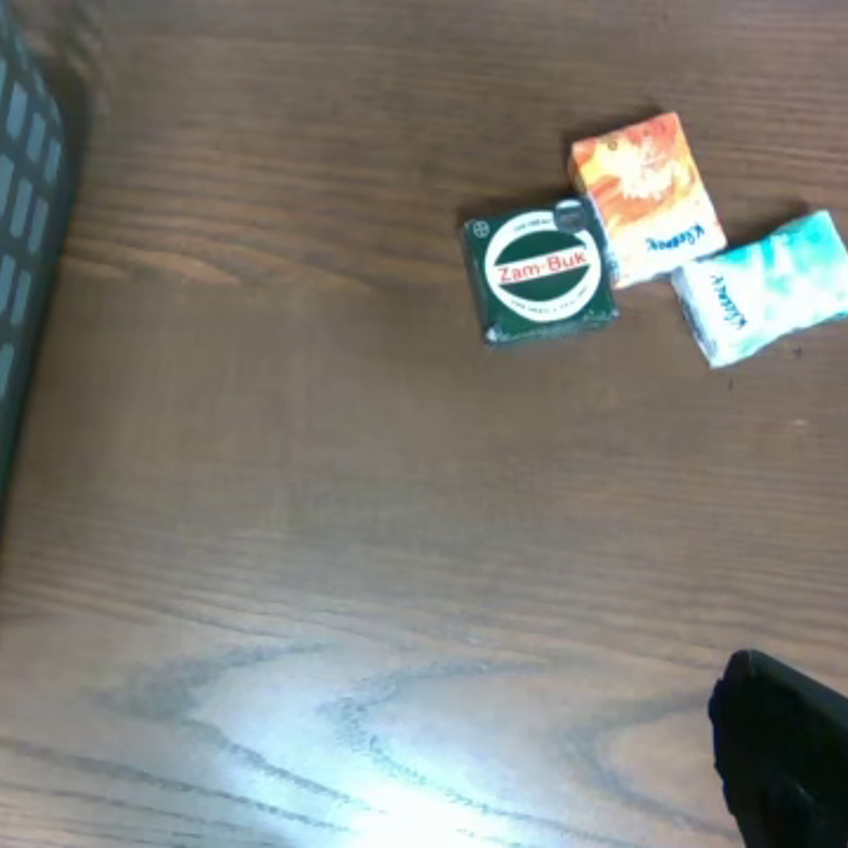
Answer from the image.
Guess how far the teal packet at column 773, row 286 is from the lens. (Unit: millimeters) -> 354 mm
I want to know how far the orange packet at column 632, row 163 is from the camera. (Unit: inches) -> 14.6 in
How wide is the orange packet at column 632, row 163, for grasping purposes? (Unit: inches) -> 1.9 in
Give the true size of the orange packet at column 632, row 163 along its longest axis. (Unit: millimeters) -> 74 mm
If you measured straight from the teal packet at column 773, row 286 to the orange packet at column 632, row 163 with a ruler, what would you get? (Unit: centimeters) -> 8.8 cm
